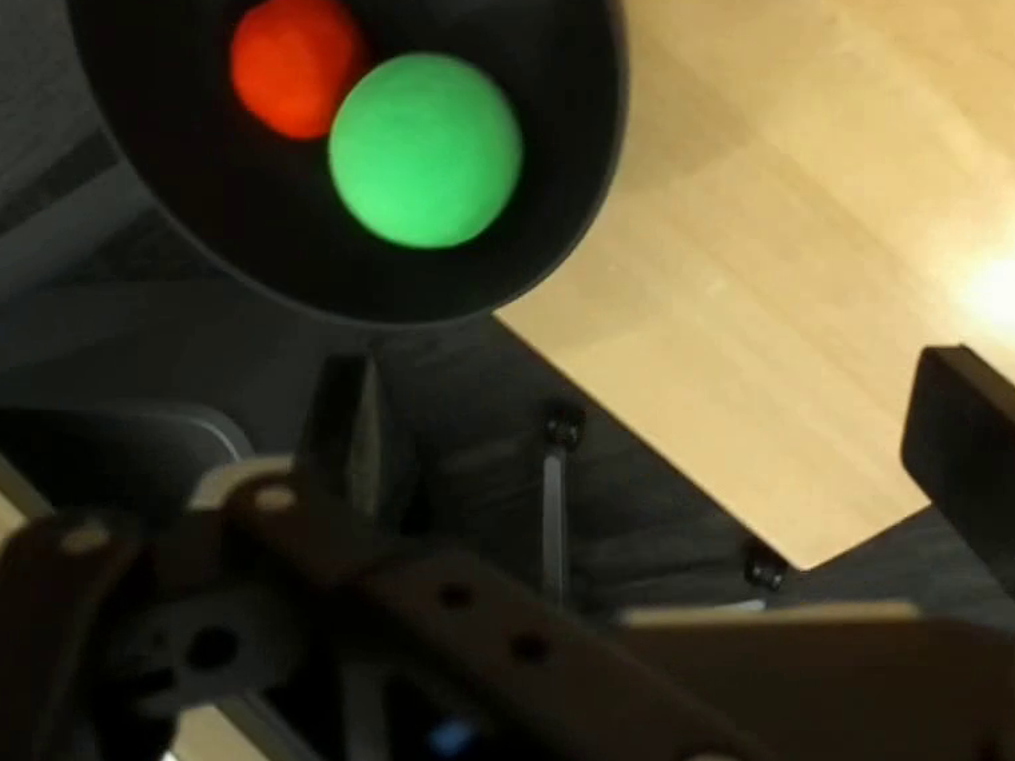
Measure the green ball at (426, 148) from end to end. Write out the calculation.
Actual size ≈ 5.7 cm
Endpoints: (426, 54), (426, 248)
Apparent size = 248 − 54 = 194 px
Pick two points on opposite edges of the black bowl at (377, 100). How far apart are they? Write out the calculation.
Actual size ≈ 15.9 cm
Endpoints: (96, 100), (624, 100)
Apparent size = 624 − 96 = 528 px
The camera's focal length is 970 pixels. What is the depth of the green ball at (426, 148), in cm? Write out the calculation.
Depth = focal length × actual size / apparent size = 970 × 5.7 / 194 = 28.5 cm
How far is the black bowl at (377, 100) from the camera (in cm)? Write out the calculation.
Depth = focal length × actual size / apparent size = 970 × 15.9 / 528 = 29.2 cm
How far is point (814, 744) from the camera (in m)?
0.08
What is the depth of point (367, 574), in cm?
9.5
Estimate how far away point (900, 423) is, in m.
0.34
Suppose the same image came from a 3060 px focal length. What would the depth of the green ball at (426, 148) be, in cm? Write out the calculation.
Depth = focal length × actual size / apparent size = 3060 × 5.7 / 194 = 89.9 cm
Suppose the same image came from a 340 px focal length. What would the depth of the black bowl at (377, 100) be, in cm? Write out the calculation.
Depth = focal length × actual size / apparent size = 340 × 15.9 / 528 = 10.2 cm
